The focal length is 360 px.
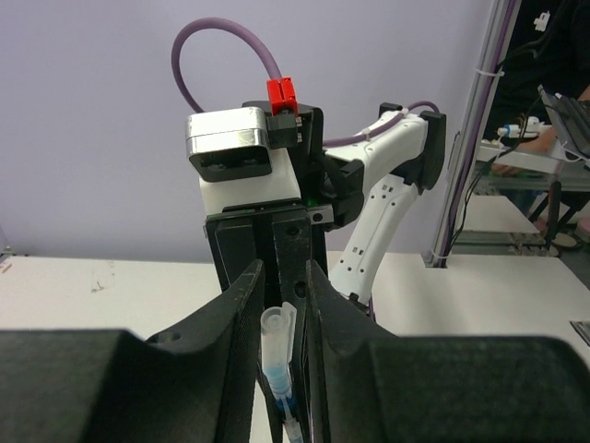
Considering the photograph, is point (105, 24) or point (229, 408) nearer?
point (229, 408)

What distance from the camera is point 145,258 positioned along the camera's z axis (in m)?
0.881

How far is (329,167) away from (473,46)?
48.1 cm

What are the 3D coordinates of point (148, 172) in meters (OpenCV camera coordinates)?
(-0.325, -0.111, 0.766)

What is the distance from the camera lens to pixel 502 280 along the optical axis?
2.596 ft

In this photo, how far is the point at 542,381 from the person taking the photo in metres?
0.031

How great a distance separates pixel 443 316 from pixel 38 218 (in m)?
0.926

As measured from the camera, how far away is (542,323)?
0.686 meters

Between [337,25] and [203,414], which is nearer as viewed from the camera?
[203,414]

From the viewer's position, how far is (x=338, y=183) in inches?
13.13

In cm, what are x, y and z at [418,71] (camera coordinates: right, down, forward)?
(21.3, -27.7, 64.7)

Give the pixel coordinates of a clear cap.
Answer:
[277,340]

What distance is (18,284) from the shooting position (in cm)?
74.9

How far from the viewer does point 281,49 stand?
637 millimetres

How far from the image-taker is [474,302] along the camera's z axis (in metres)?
0.727

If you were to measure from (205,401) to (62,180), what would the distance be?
89.0cm

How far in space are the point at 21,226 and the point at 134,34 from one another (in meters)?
0.550

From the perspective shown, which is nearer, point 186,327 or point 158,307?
point 186,327
